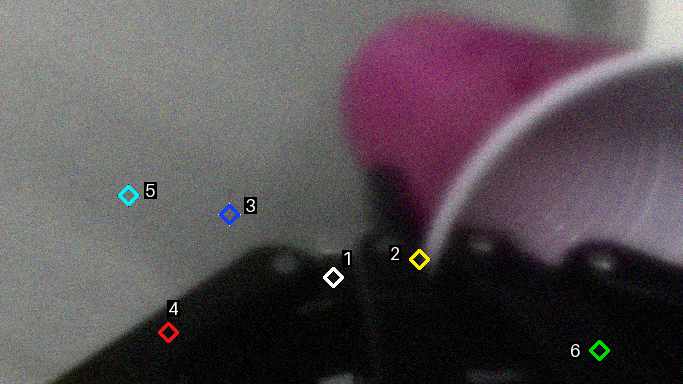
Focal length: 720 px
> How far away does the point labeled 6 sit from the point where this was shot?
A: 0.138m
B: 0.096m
B
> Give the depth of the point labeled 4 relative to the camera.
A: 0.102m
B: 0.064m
A
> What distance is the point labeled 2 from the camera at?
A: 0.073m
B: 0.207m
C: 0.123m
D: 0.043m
C
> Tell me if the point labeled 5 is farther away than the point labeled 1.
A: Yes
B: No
A
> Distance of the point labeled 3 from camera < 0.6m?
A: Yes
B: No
A
